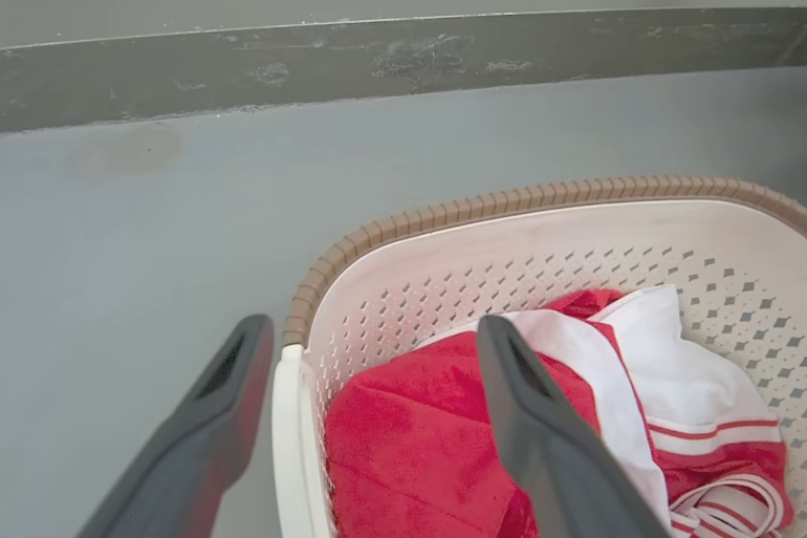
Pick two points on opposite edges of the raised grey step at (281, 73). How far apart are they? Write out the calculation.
Physical size ≈ 6.8 cm
Edge pixels: (277, 26), (284, 104)
Size in pixels = √((284 - 277)² + (104 - 26)²) = 78 px
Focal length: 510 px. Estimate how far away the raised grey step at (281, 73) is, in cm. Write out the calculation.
Distance from the camera = focal length × physical size / size in pixels = 510 × 6.8 / 78 = 44.5 cm
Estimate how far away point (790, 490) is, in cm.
28.0
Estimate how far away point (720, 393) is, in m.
0.300
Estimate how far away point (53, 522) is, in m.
0.296
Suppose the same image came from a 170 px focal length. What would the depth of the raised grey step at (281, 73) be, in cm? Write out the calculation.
Distance from the camera = focal length × physical size / size in pixels = 170 × 6.8 / 78 = 14.8 cm
